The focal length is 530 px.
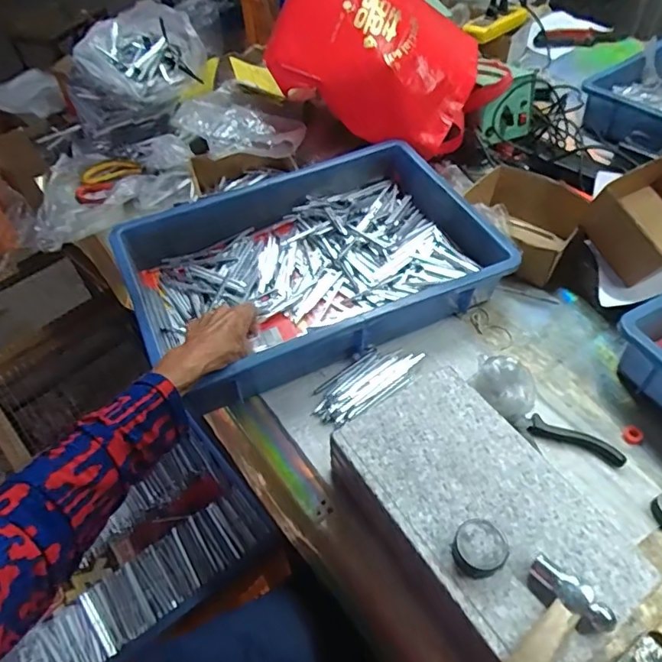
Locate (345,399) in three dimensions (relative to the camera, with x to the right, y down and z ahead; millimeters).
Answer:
(16, 76, 588)

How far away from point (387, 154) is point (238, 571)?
626mm

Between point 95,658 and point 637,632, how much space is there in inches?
23.69

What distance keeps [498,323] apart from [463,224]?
0.155 meters

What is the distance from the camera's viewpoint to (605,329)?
0.648 metres

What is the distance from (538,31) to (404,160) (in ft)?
2.324

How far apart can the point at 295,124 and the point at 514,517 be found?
2.209ft

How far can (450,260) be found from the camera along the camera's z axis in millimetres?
698

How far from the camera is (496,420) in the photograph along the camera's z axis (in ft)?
1.606

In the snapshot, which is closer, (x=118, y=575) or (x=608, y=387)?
(x=608, y=387)

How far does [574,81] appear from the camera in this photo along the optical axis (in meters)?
1.091

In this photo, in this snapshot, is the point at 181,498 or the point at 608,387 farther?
the point at 181,498

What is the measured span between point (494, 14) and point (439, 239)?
66.6 cm

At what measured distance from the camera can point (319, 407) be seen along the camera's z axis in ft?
1.944

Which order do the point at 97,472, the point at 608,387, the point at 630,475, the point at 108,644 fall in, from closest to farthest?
the point at 97,472, the point at 630,475, the point at 608,387, the point at 108,644

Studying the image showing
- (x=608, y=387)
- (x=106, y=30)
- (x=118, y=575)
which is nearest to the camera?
(x=608, y=387)

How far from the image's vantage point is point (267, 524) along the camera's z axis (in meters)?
0.745

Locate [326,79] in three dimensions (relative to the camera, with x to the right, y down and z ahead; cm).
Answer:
(-0.6, -37.5, 79.1)

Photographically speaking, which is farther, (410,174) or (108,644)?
(410,174)

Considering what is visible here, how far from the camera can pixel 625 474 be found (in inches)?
20.83

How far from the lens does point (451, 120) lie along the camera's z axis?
79.8 cm

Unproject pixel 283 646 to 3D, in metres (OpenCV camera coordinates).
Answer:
(-0.044, 0.298, 0.503)

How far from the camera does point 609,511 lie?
0.502 metres
